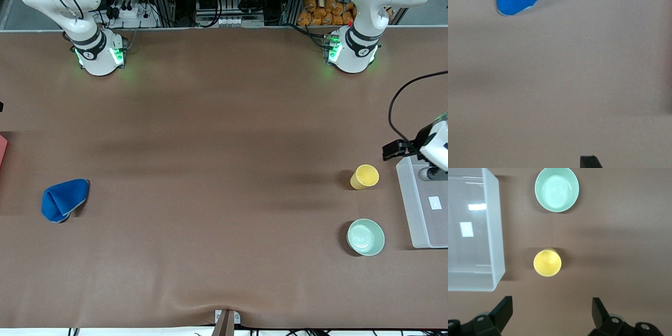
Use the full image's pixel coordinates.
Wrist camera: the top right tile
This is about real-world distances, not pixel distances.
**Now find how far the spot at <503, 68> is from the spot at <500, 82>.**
3.0 cm.

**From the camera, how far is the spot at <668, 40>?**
63.2 cm.

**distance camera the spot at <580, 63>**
63.0 cm.

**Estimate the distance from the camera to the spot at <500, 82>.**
62.7 cm.

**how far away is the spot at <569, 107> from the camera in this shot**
65.8 cm.

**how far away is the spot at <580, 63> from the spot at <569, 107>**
9.3 cm.

